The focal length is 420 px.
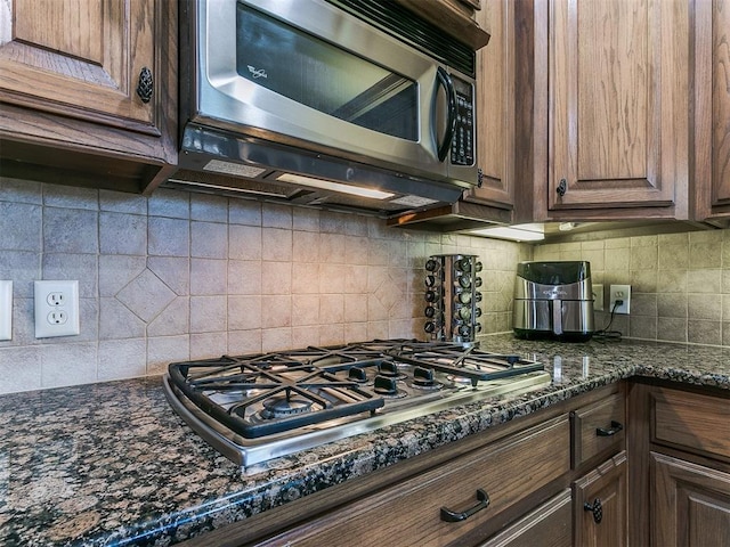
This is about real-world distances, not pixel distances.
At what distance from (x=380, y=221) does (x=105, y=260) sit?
81cm

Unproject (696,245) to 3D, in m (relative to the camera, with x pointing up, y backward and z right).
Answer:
(0.10, -1.53, 1.21)

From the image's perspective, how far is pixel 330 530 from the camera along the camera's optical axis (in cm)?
54

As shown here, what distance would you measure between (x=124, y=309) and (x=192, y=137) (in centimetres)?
45

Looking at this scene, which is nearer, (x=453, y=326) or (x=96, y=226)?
(x=96, y=226)

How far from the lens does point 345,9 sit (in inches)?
34.5

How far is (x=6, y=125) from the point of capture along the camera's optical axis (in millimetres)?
572

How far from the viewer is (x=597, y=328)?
178 cm

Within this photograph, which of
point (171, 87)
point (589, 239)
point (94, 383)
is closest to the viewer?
point (171, 87)

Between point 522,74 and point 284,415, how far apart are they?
1.31 metres

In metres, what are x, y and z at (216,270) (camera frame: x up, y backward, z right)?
(0.01, -1.07, -0.38)

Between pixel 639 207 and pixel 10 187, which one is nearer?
pixel 10 187

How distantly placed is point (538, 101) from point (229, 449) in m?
1.35

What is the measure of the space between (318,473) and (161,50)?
712mm

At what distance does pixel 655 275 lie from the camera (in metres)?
1.62

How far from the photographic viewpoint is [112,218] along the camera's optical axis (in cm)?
93

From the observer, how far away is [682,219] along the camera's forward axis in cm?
129

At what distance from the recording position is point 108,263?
920 millimetres

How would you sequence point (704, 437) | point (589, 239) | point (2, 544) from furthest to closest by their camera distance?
point (589, 239)
point (704, 437)
point (2, 544)

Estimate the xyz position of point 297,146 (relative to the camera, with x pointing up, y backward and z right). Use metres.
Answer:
(0.25, -0.82, -0.13)

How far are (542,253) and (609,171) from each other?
668mm

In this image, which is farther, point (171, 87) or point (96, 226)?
point (96, 226)

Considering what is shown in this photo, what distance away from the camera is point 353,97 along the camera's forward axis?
2.97ft
